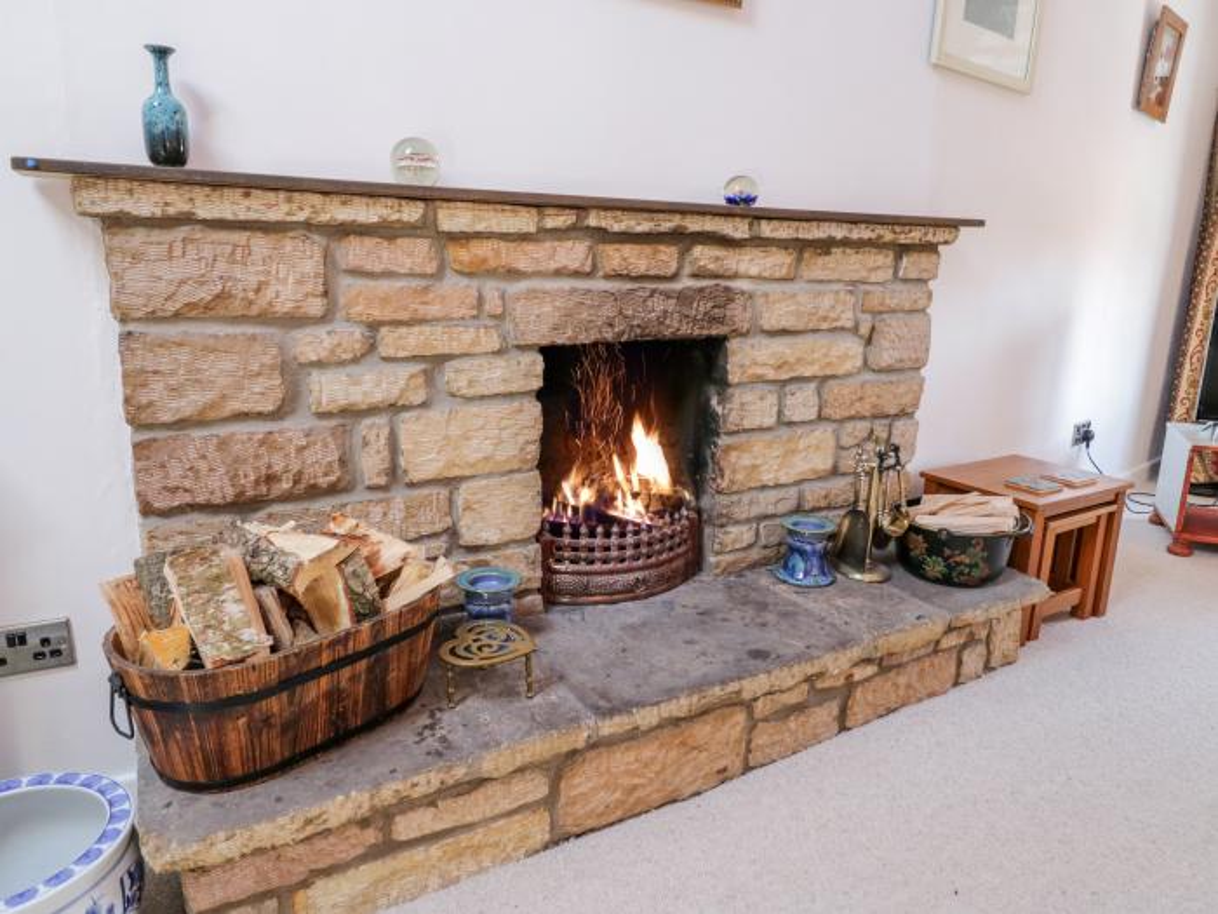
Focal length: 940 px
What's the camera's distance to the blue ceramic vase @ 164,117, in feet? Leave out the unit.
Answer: 5.1
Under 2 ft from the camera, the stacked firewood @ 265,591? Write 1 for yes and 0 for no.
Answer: 0
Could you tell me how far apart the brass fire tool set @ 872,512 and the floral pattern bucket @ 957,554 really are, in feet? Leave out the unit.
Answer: 0.8
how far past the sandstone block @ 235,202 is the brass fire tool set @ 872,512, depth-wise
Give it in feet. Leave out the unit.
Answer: 2.5
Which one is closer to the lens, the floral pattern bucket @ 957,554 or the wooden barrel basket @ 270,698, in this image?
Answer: wooden barrel basket
